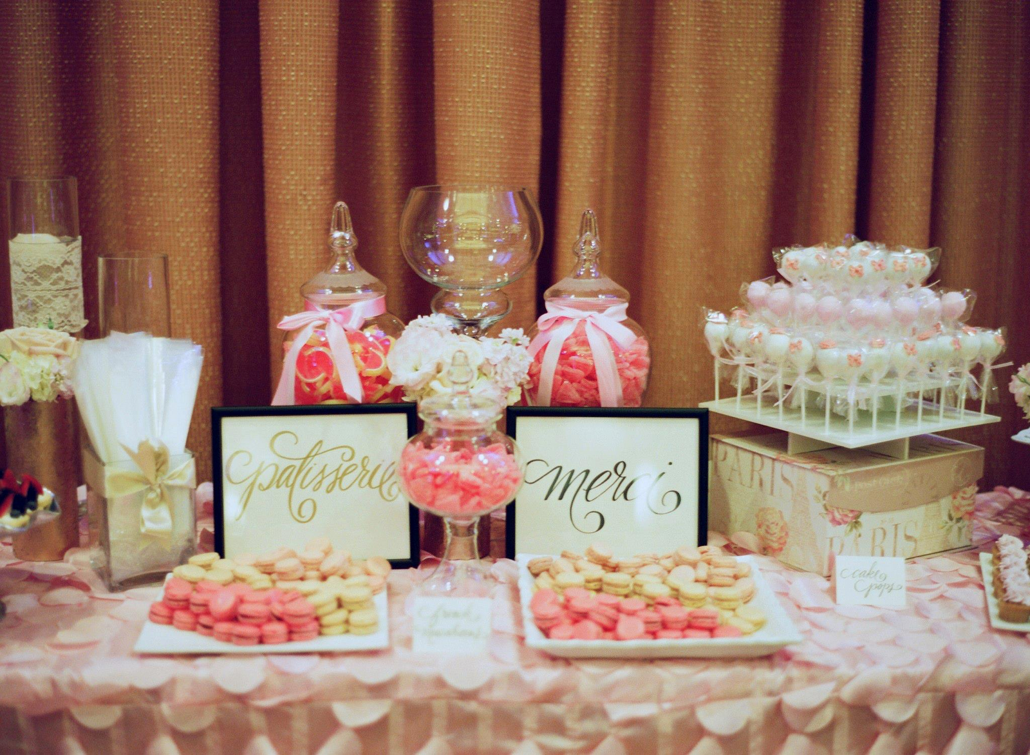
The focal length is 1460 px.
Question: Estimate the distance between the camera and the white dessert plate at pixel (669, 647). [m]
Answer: Approx. 1.81 m.

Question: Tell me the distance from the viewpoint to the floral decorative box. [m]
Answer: Approx. 2.04 m.

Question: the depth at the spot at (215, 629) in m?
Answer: Approx. 1.83 m.

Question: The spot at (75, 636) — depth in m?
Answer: Approx. 1.86 m.

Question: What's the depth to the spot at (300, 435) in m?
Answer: Approx. 2.06 m.

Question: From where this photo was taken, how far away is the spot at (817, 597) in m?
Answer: Approx. 1.99 m.

